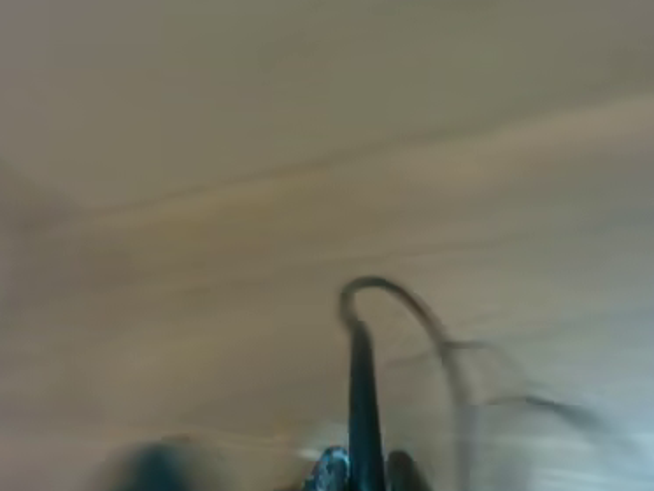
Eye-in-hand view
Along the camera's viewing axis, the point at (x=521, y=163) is 62.3 cm out.
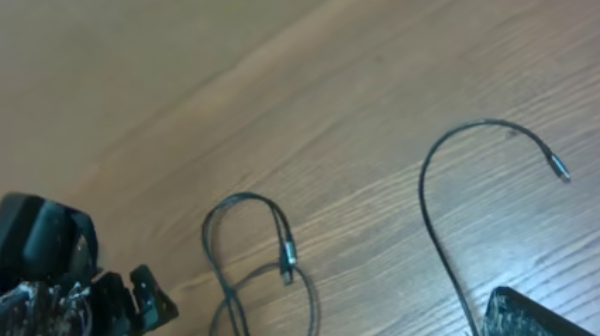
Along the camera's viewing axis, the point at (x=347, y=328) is 53.4 cm out.
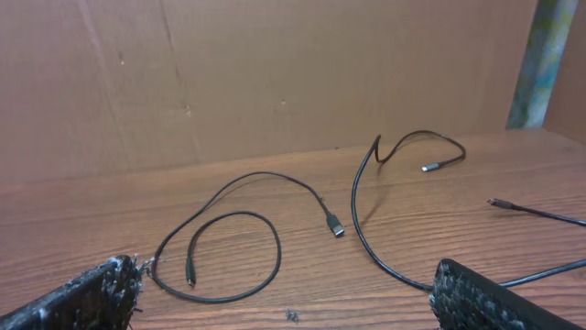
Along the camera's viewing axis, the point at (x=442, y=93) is 59.4 cm out.
